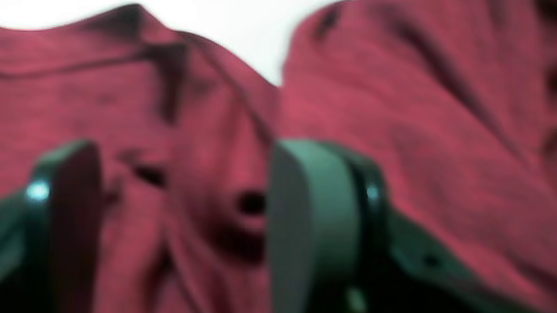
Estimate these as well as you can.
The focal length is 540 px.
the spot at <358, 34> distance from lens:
212 millimetres
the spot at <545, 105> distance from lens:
210 millimetres
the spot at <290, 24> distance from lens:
224 millimetres
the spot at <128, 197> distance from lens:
169 millimetres
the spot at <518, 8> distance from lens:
220 millimetres
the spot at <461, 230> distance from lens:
161 millimetres
